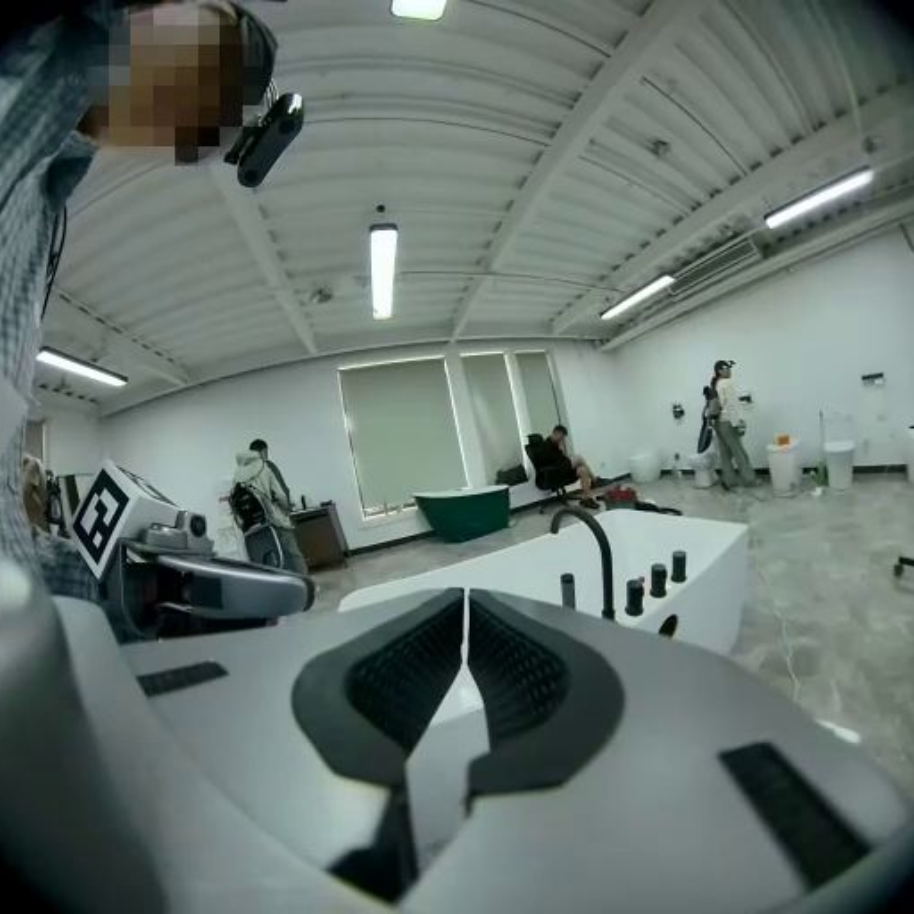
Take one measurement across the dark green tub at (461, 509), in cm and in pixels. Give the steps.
Physical size ≈ 107.2 cm
Edges: (425, 518), (509, 510)
Apparent size = √((509 - 425)² + (518 - 510)²) = 84 px
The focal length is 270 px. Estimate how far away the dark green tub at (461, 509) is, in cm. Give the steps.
Depth = focal length × physical size / apparent size = 270 × 107.2 / 84 = 344.6 cm
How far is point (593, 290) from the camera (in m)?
3.165
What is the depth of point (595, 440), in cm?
464.0
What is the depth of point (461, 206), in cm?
165.0
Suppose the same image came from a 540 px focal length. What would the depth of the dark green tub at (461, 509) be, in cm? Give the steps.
Depth = focal length × physical size / apparent size = 540 × 107.2 / 84 = 689.1 cm
